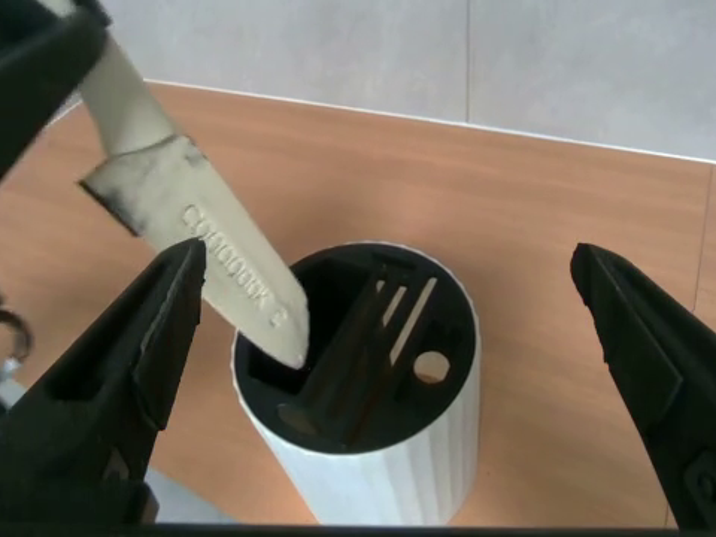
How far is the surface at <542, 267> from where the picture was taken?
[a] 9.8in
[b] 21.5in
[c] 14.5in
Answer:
b
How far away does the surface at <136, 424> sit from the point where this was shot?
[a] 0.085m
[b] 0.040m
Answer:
a
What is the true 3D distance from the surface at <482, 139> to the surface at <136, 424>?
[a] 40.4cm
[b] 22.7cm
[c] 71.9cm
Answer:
c
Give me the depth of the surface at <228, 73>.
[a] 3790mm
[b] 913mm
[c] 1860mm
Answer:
b
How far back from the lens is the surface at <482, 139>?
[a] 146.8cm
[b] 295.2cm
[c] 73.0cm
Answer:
c
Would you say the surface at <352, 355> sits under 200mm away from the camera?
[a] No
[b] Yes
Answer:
a
